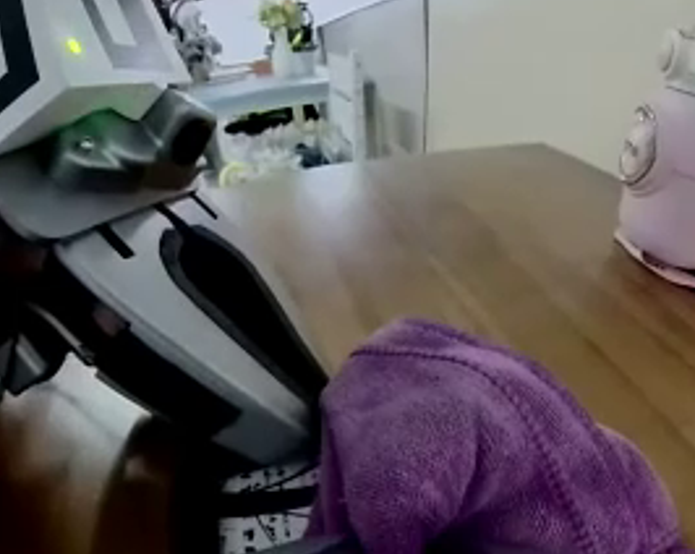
Q: Can you estimate how far the spot at pixel <374, 270> is from the spot at pixel <568, 215>?
(a) 43 mm
(b) 91 mm
(c) 192 mm
(d) 404 mm
A: c
Q: Give an estimate of the distance between the purple cloth near <476, 448> and the spot at pixel <421, 181>.
(a) 240 mm
(b) 361 mm
A: b
Q: Which is nearer to the camera, would you say: the purple cloth near <476, 448> or the spot at pixel <636, 199>?
(a) the spot at pixel <636, 199>
(b) the purple cloth near <476, 448>
A: b
Q: Identify whichever of the spot at pixel <356, 150> and the spot at pixel <568, 215> lies farther from the camera.
(a) the spot at pixel <568, 215>
(b) the spot at pixel <356, 150>
A: b
Q: Quick one: how much further out is the spot at pixel <278, 71> than the spot at pixel <421, 181>?
(a) 2566 mm
(b) 1246 mm
A: b
